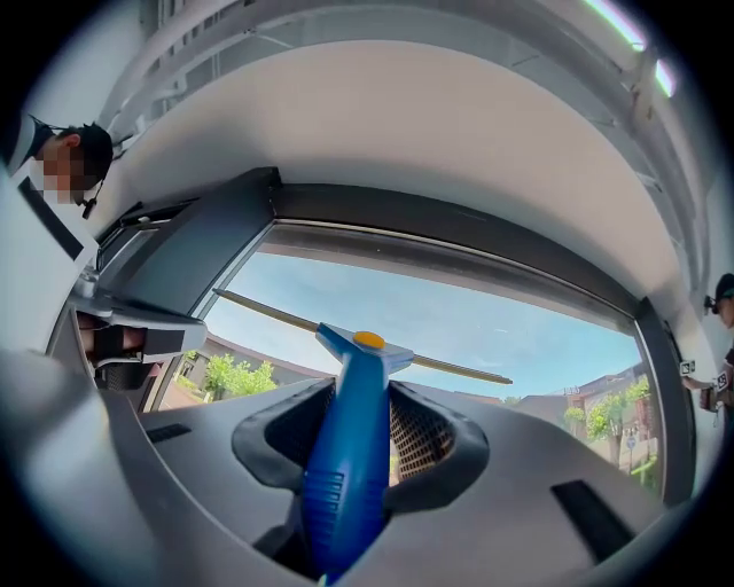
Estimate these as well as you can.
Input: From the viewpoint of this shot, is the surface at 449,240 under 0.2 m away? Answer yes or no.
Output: No.
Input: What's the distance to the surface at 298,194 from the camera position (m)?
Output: Roughly 0.333 m.
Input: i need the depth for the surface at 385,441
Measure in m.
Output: Looks like 0.067 m.
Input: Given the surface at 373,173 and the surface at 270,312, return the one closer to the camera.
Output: The surface at 270,312 is nearer the lens.
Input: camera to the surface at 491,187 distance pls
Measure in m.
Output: That's 0.269 m.
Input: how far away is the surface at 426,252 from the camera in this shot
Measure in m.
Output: Approximately 0.386 m.
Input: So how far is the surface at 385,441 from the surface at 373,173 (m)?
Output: 0.406 m
